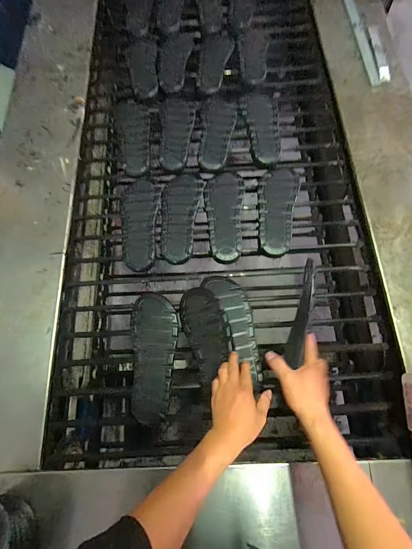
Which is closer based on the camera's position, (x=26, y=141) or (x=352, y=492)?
(x=352, y=492)

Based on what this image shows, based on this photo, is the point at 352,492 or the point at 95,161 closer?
the point at 352,492

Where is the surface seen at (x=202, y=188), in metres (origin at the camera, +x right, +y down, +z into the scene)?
(-0.011, -0.239, 0.736)

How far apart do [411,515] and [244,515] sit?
31.1 cm

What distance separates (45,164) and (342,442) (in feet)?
3.06

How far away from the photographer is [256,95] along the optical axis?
844 mm

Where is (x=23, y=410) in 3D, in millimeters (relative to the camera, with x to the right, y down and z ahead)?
(-393, 294, 569)

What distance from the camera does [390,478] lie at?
0.51 metres

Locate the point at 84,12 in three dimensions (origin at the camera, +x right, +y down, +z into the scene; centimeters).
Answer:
(-43.1, -93.3, 94.0)

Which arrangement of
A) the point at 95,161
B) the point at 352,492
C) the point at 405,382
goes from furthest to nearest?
the point at 95,161, the point at 405,382, the point at 352,492

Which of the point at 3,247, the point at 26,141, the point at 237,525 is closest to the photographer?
the point at 237,525

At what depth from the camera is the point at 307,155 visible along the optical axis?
1084mm

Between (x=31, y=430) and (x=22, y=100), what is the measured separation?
3.021 ft

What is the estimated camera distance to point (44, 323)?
616mm

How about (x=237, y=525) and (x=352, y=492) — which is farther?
(x=237, y=525)

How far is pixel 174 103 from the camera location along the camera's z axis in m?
0.83

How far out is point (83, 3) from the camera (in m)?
0.96

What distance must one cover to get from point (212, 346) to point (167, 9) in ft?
3.94

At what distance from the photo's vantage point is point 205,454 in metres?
0.41

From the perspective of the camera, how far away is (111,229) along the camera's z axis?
100.8cm

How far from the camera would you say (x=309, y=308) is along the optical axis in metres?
0.48

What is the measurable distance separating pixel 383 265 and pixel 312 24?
921mm

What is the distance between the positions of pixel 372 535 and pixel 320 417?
0.14 meters
